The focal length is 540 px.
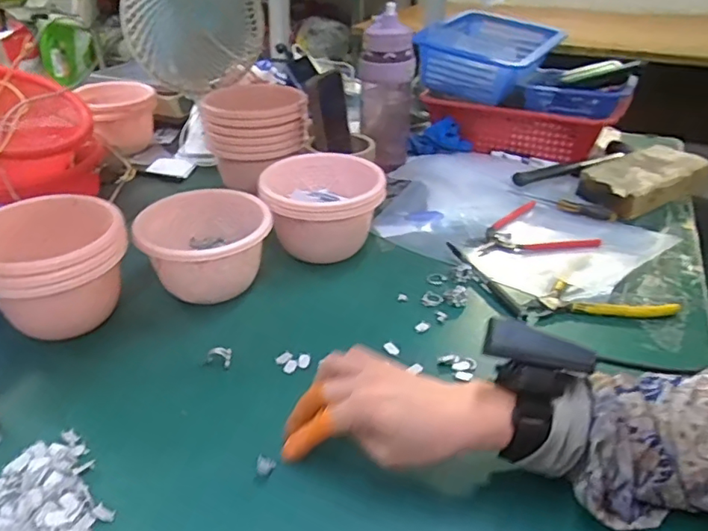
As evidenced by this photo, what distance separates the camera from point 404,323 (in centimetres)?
57.6

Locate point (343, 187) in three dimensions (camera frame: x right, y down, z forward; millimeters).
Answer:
(-15, -105, 728)

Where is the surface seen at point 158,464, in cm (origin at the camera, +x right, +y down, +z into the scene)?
(-15.8, 16.1, 42.3)

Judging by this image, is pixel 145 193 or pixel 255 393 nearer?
pixel 255 393

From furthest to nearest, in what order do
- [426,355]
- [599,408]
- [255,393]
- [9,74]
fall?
[9,74] → [426,355] → [255,393] → [599,408]

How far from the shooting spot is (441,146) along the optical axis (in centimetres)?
94.8

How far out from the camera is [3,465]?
0.40 metres

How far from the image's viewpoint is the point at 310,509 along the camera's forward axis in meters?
0.39

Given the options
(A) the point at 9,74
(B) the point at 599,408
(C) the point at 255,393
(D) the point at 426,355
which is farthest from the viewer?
(A) the point at 9,74

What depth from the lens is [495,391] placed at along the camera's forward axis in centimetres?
40.4

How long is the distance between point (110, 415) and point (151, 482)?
87mm

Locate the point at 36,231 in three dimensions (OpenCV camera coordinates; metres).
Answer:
(-0.349, -0.038, 0.558)

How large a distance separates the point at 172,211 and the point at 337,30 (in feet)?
6.73

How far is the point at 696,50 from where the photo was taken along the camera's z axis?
1793mm

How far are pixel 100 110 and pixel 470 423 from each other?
2.677 feet

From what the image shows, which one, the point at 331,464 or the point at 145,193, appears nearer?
the point at 331,464

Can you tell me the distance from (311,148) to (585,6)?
2.09 metres

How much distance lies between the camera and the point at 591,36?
2011mm

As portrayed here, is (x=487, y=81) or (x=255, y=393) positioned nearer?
(x=255, y=393)

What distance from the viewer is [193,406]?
0.47 metres

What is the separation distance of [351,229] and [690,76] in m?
1.64

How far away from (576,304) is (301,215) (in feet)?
1.03

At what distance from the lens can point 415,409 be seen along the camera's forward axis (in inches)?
15.46
